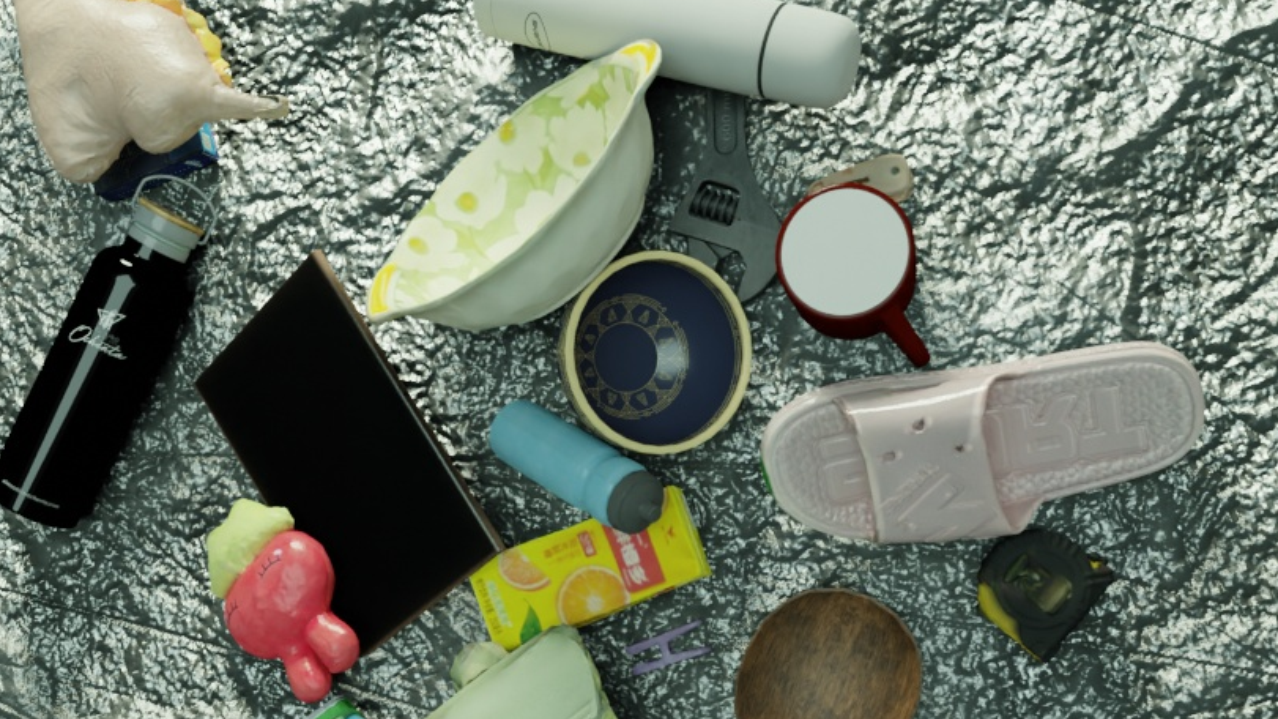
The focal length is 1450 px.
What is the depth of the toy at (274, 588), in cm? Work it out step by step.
Edge pixels: (213, 528), (352, 666)
Actual size: about 12.1 cm
Size in pixels = sqrt((352 - 213)^2 + (666 - 528)^2) = 196 px
Depth = focal length * actual size / size in pixels = 1450 * 12.1 / 196 = 89.5 cm
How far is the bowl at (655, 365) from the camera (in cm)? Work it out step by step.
Edge pixels: (655, 250), (655, 456)
Actual size: about 11.9 cm
Size in pixels = 456 - 250 = 206 px
Depth = focal length * actual size / size in pixels = 1450 * 11.9 / 206 = 83.8 cm
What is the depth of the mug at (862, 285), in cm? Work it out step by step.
Edge pixels: (807, 194), (926, 365)
Actual size: about 11.5 cm
Size in pixels = sqrt((926 - 807)^2 + (365 - 194)^2) = 208 px
Depth = focal length * actual size / size in pixels = 1450 * 11.5 / 208 = 80.2 cm
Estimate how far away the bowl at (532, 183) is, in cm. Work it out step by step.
Edge pixels: (369, 320), (659, 45)
Actual size: about 22.5 cm
Size in pixels = sqrt((659 - 369)^2 + (320 - 45)^2) = 400 px
Depth = focal length * actual size / size in pixels = 1450 * 22.5 / 400 = 81.6 cm
